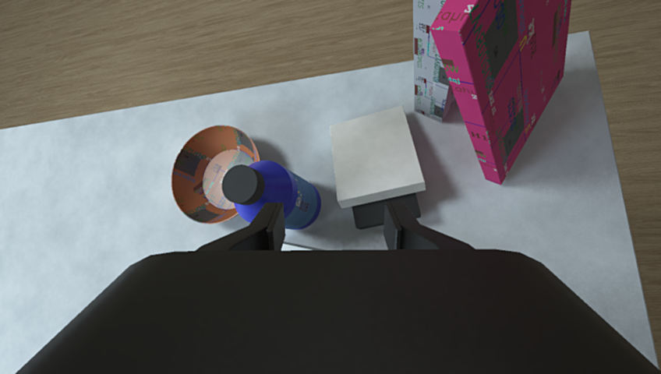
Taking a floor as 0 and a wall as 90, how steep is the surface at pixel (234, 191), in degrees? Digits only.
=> 0
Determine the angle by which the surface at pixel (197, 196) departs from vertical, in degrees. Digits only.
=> 39
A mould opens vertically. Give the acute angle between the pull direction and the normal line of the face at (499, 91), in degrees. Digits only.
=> 71
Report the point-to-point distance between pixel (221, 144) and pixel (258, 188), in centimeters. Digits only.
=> 17
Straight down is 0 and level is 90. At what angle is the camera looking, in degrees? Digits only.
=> 18
